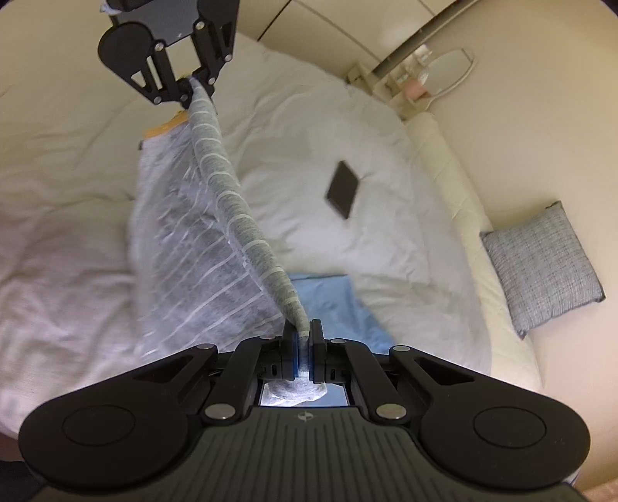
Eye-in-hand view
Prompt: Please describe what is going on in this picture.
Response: Black grippers hold up a striped grey cloth over a bed with white bedding, where a small dark rectangular object and a light blue cloth also lie.

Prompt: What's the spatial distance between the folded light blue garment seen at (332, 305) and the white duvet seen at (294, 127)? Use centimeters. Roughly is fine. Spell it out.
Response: Forty-eight centimetres

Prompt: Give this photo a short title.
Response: Robot Grippers at Work in a Bedroom

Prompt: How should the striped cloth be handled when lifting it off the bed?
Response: Grip it firmly and lift slowly

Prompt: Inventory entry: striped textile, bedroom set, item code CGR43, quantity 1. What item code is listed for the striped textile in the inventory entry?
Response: CGR43

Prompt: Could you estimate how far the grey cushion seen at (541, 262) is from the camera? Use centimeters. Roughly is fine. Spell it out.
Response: Seventy-seven centimetres

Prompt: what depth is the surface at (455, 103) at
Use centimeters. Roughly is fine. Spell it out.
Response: One hundred thirty-three centimetres

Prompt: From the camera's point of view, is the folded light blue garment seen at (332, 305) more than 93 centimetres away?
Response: No

